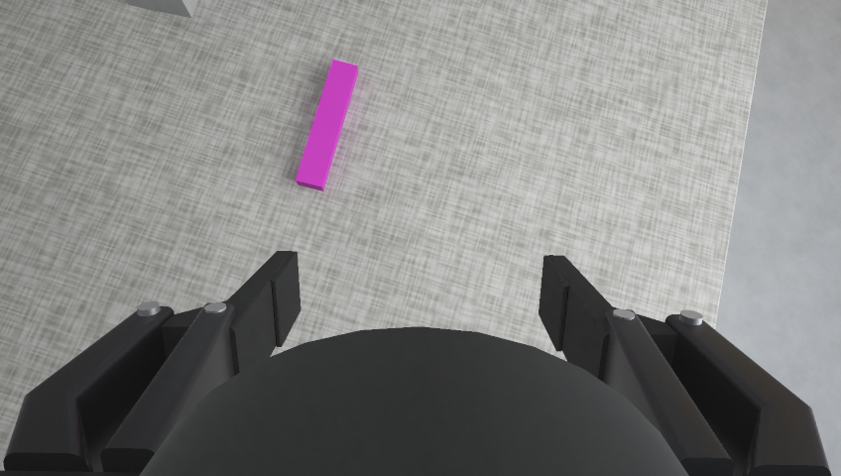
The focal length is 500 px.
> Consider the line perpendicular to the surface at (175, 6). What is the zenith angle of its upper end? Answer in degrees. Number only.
90
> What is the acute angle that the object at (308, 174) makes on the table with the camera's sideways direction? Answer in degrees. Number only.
77
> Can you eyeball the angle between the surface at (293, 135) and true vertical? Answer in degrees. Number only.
90
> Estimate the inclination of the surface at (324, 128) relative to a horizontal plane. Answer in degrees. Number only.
0
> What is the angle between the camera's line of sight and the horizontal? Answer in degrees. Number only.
76
